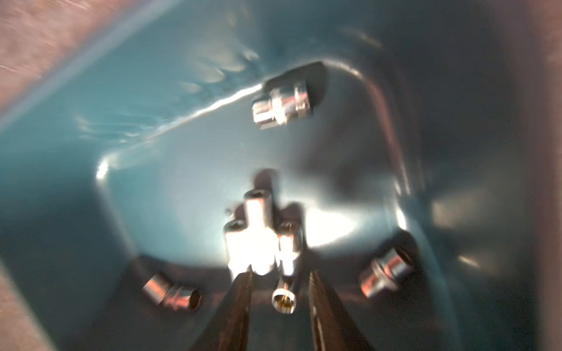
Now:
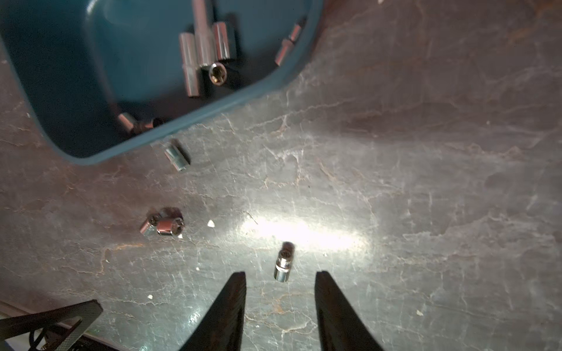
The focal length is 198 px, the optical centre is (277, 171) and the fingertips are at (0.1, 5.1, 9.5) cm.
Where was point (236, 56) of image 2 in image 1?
[301, 262]
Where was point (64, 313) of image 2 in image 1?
out of view
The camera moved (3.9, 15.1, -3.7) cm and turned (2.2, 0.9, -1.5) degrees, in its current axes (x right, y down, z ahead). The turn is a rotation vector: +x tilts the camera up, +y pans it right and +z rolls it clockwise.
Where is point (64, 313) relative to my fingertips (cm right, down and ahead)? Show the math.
Same point in image 1: out of view, so can't triangulate
Depth ≈ 17.2 cm
Right of the camera ≈ -18.6 cm
Down from the camera ≈ 11.6 cm
From the fingertips = (right, down, depth) - fingertips = (-18.6, 11.6, 17.2) - (0.1, 5.1, 9.5) = (-18.7, 6.5, 7.7) cm
Between the fingers? no
